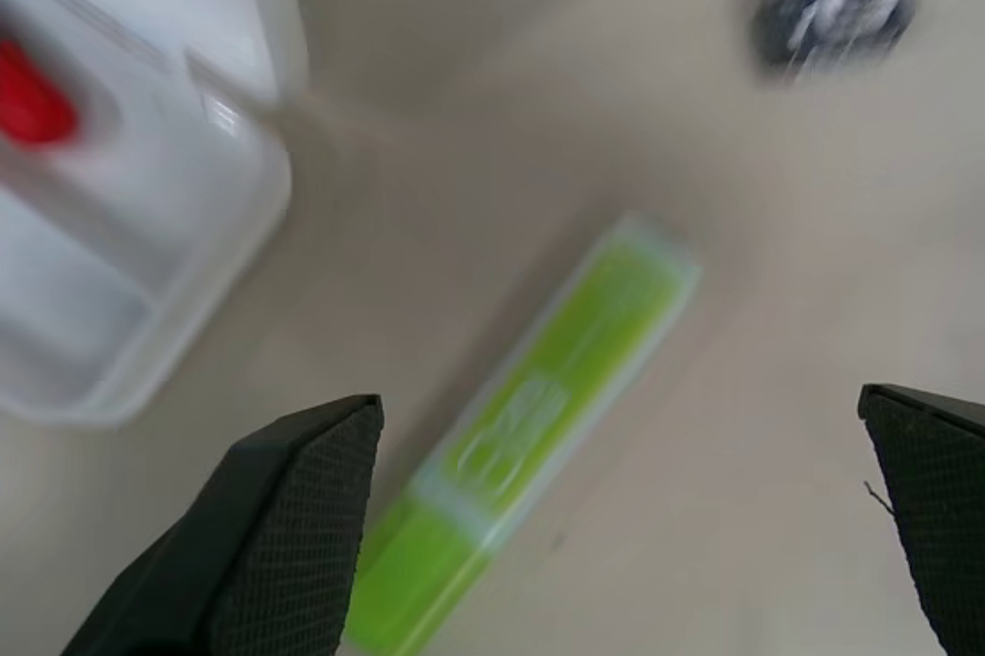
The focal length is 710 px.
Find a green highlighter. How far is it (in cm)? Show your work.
Pixel: (490, 469)
Edge pixels: (468, 407), (555, 475)
Size in pixels = sqrt((555 - 468)^2 + (475 - 407)^2) = 110 px
Real size ≈ 2.6 cm
Depth = focal length * real size / size in pixels = 710 * 2.6 / 110 = 16.8 cm
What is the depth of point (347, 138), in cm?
18.6
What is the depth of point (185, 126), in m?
0.181
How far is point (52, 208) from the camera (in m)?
0.179
